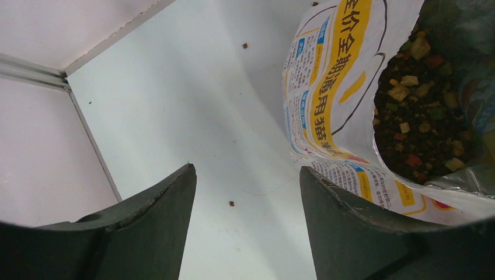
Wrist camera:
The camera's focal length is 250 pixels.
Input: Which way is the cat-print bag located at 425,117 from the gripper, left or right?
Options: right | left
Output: right
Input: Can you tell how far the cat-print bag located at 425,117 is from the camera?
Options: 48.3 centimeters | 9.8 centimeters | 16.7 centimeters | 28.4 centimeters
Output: 28.4 centimeters
